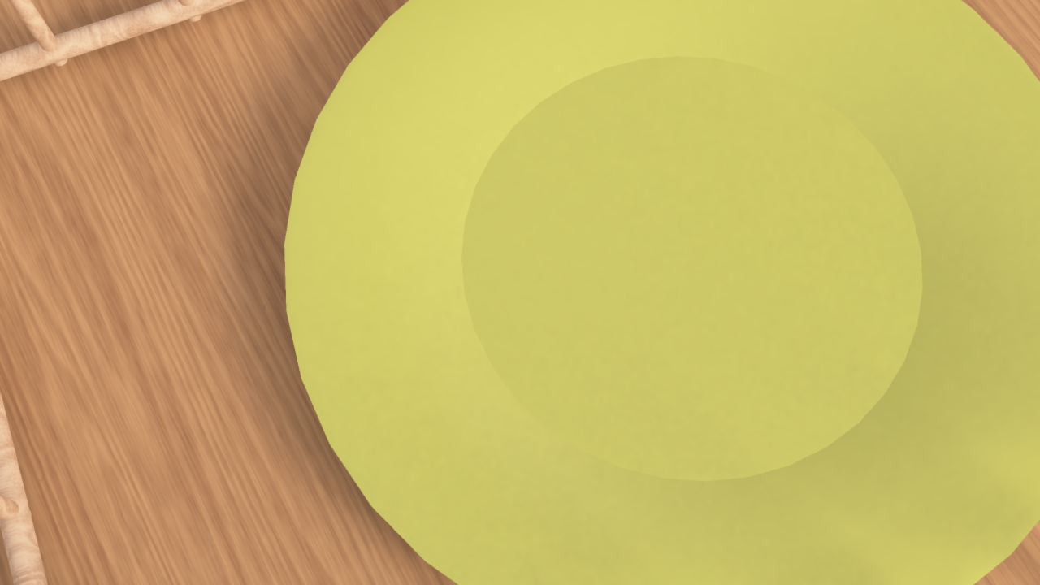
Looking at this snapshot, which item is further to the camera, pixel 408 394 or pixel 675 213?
pixel 675 213

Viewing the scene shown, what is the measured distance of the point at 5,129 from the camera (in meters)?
0.381

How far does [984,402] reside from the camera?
0.334 metres

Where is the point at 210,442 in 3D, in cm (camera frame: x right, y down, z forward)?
(-8.9, 4.3, 34.4)

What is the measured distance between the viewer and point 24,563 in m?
0.322

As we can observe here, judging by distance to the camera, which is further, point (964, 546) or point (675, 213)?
point (675, 213)

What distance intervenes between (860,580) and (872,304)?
8.3 centimetres

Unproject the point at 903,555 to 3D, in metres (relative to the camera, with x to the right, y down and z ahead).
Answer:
(0.102, 0.070, 0.317)

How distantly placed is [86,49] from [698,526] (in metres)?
0.243

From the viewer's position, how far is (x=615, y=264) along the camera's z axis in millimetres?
358

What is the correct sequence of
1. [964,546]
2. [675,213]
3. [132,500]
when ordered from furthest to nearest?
1. [675,213]
2. [132,500]
3. [964,546]

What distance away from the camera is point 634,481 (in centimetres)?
33.3

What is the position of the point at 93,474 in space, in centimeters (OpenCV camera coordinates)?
(-12.1, 5.2, 34.1)

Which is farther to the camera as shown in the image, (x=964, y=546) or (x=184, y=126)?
(x=184, y=126)

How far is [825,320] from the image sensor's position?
0.351 meters

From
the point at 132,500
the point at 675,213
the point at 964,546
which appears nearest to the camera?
the point at 964,546

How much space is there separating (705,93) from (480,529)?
0.156 metres

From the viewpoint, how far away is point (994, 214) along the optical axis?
13.97 inches

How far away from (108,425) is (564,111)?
0.166 m

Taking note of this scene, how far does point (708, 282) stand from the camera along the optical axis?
355 millimetres

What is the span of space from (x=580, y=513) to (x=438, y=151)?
0.119 meters

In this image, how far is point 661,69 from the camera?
382mm
